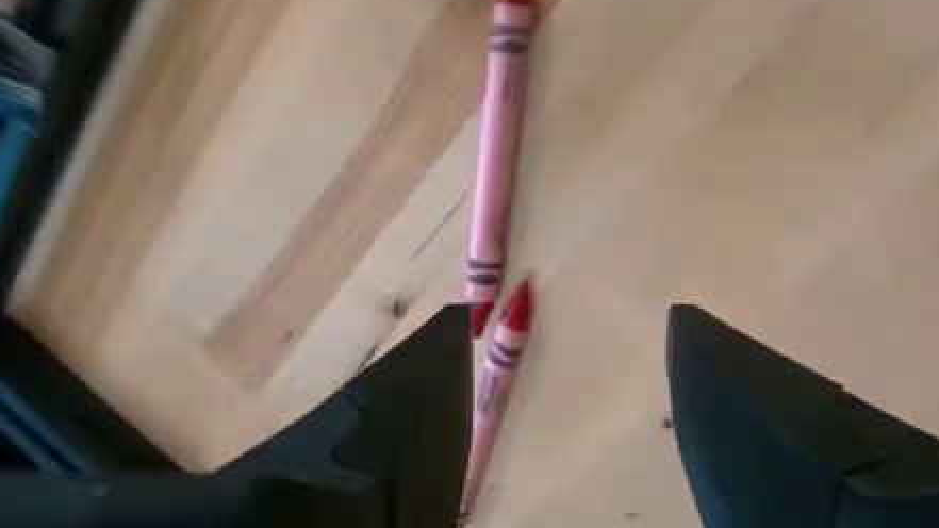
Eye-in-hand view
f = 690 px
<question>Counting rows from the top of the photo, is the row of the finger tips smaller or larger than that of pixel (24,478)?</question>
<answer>smaller</answer>
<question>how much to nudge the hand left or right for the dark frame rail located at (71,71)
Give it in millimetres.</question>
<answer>left: 137 mm</answer>
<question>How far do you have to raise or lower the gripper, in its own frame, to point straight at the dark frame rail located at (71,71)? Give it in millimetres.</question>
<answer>up: 29 mm</answer>
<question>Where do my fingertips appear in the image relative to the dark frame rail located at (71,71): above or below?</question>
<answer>below</answer>
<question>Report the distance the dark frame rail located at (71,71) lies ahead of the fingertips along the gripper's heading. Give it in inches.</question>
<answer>about 4 in</answer>
